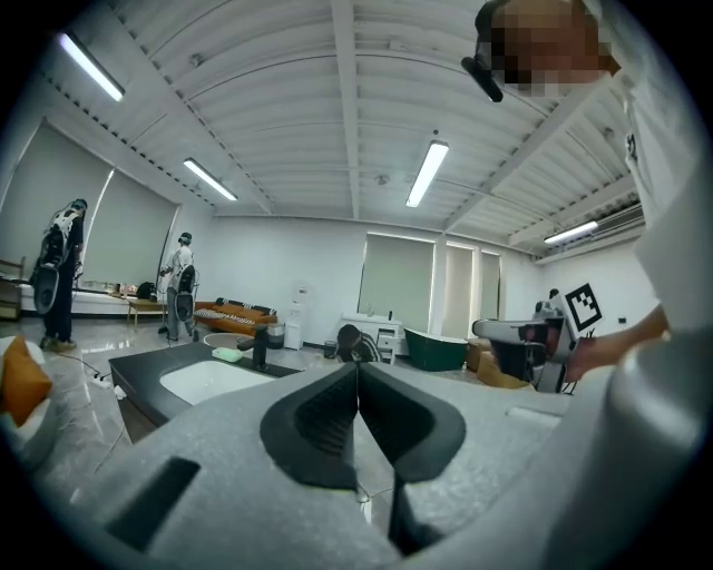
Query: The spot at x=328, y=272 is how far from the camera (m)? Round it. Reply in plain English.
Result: Depth: 3.5 meters.
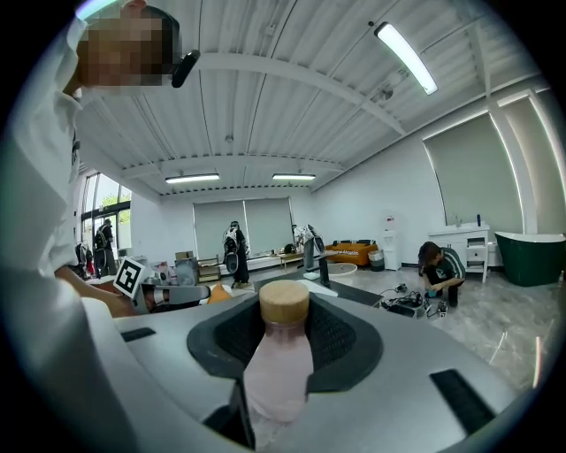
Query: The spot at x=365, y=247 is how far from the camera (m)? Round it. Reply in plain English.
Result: Depth: 3.1 meters.
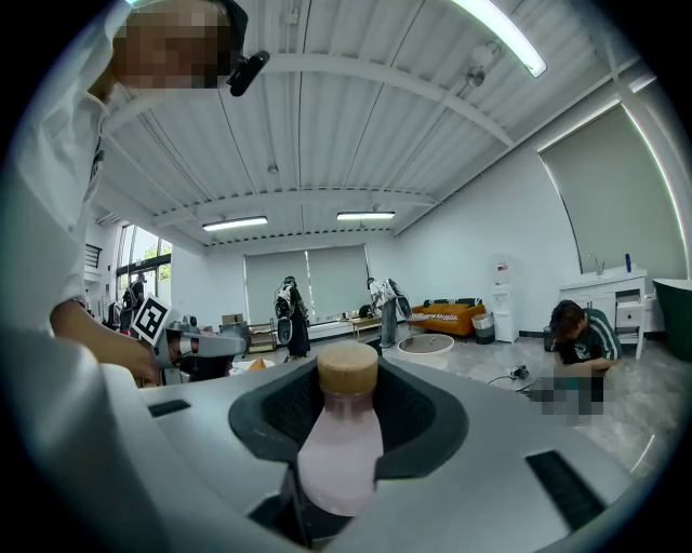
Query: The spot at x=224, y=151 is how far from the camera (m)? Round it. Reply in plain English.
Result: Depth: 1.4 meters.
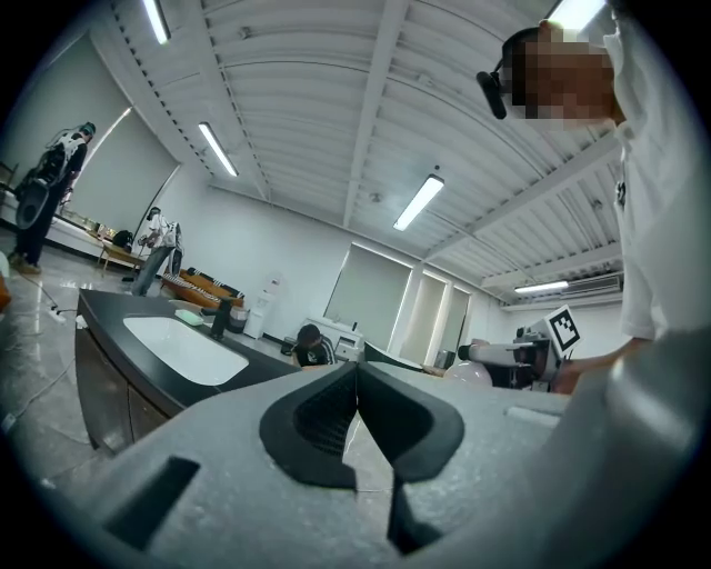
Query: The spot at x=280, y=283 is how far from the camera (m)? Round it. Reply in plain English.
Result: Depth: 3.3 meters.
